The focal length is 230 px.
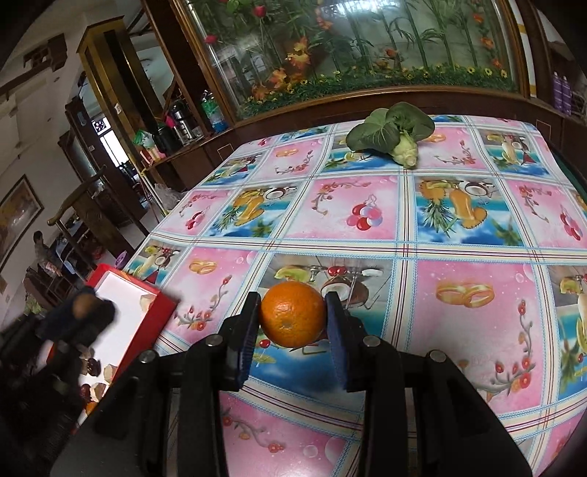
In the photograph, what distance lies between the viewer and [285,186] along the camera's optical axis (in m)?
0.353

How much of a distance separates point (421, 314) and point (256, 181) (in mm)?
352

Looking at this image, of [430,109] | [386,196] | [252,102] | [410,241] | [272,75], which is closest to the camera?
[410,241]

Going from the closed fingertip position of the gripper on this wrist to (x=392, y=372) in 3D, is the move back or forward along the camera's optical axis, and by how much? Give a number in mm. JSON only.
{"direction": "back", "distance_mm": 71}

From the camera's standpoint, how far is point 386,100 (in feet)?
2.882

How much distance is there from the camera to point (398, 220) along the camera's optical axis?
21.7cm

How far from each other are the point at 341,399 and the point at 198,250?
0.269 metres

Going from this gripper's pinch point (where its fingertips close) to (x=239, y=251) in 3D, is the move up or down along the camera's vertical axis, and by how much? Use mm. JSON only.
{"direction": "up", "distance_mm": 25}

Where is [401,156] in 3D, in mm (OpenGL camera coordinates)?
(156, 121, -273)

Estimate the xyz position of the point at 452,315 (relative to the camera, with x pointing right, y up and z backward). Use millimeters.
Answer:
(120, -54, -129)

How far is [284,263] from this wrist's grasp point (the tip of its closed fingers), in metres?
0.104

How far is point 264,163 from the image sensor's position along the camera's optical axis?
18.15 inches

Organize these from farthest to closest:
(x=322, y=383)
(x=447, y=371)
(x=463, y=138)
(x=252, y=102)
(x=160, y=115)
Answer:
(x=160, y=115)
(x=252, y=102)
(x=463, y=138)
(x=322, y=383)
(x=447, y=371)

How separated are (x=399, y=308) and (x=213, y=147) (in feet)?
4.925

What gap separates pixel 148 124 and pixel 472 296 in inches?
94.23

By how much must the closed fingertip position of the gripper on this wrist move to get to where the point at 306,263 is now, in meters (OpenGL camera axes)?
(0.014, 0.016, -0.093)

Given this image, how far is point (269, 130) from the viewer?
1.248 meters

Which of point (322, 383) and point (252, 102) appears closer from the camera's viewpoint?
point (322, 383)

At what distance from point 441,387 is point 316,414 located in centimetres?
10.4

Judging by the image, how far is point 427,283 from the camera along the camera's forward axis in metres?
0.156

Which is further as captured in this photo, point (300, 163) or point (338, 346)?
point (300, 163)

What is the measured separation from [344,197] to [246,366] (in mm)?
245

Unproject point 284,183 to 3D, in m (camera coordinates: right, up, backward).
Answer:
(-0.010, 0.097, -0.364)

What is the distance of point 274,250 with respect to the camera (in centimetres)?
25.1

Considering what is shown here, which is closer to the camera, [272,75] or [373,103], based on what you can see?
[373,103]

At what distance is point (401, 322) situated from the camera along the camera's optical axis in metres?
0.144

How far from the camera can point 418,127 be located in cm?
27.0
